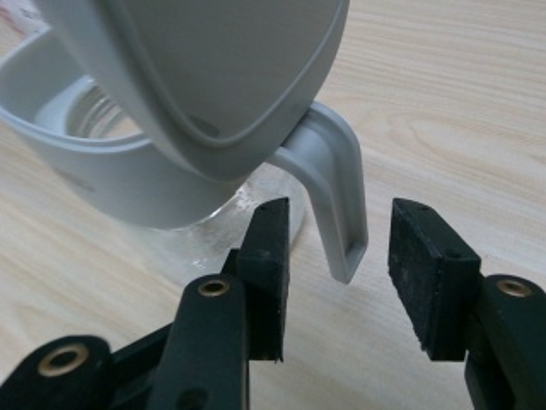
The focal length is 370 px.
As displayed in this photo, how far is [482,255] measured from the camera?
0.163 metres

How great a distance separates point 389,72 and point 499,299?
0.220m

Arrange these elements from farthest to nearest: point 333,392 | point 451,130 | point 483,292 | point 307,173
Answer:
point 451,130, point 333,392, point 307,173, point 483,292

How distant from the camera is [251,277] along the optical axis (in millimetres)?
74

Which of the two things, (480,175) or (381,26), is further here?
(381,26)

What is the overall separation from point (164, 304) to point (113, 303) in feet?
0.086

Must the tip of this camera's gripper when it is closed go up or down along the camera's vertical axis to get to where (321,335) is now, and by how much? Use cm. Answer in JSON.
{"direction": "down", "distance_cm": 4.9}

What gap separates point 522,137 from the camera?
0.197 m

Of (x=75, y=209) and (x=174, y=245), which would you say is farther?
(x=75, y=209)

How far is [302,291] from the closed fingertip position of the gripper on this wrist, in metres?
0.069

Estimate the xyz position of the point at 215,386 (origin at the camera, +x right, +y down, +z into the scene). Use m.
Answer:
(-0.007, 0.024, 0.049)

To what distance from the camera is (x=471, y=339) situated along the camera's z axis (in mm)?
70

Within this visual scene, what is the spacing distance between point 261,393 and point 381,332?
0.180 ft

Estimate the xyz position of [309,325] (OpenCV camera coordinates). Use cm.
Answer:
(1.6, 5.2, 16.1)

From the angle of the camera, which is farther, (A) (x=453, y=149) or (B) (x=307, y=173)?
(A) (x=453, y=149)

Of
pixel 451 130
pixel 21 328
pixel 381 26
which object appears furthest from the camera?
pixel 381 26

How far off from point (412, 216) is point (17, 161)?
268 mm

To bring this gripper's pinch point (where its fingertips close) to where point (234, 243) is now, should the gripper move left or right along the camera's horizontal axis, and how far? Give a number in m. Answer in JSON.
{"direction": "left", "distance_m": 0.039}

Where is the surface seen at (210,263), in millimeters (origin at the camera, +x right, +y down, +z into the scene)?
(-30, 29, 189)

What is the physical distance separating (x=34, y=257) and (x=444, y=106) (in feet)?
0.824

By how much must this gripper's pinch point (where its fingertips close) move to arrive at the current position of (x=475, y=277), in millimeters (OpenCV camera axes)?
(20, 8, -42)

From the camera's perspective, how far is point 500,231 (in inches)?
6.63

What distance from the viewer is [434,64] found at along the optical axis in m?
0.246

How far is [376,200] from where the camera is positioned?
19.1 cm

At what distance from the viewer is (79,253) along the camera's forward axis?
0.207m

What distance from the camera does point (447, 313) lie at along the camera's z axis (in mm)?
72

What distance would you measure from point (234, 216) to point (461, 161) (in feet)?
0.420
